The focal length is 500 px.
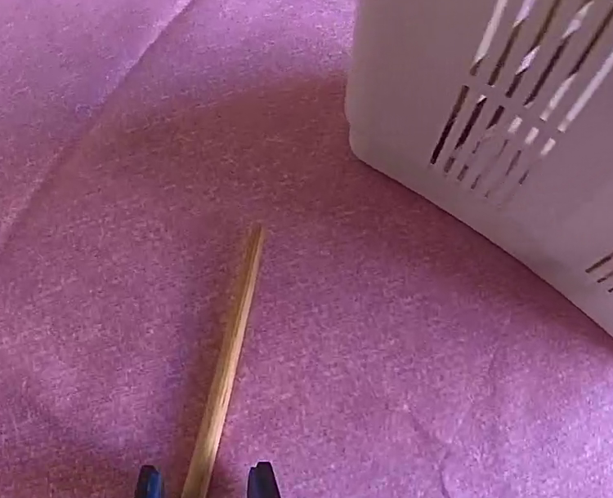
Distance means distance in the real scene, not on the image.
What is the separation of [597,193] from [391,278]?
0.07 meters

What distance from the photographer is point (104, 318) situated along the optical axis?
138 millimetres

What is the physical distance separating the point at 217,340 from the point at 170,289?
0.02 meters

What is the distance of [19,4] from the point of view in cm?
19.9

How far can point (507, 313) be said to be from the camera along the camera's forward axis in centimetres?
14.7

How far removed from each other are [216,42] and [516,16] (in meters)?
0.13

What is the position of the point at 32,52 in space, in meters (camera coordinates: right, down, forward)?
(-0.110, -0.091, 0.183)

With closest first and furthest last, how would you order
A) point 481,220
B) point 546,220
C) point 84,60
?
1. point 546,220
2. point 481,220
3. point 84,60

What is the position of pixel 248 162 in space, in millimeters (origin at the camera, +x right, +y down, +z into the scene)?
(-18, -28, 162)

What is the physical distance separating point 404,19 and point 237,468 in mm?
118

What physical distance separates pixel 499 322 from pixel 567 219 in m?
0.04

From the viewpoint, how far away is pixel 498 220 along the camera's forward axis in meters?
0.14

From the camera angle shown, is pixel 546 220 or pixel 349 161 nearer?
pixel 546 220

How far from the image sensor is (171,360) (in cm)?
13.5

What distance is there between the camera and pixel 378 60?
0.12 metres

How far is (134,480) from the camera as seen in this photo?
0.395ft

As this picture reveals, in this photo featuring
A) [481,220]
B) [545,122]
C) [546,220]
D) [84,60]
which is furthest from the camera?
[84,60]

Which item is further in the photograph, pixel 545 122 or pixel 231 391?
pixel 231 391

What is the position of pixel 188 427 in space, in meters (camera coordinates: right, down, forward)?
(-0.032, 0.048, 0.128)

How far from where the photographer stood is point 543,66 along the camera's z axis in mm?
89

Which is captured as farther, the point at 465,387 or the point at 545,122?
the point at 465,387

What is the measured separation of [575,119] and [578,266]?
5.3 centimetres

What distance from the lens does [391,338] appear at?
0.14 metres
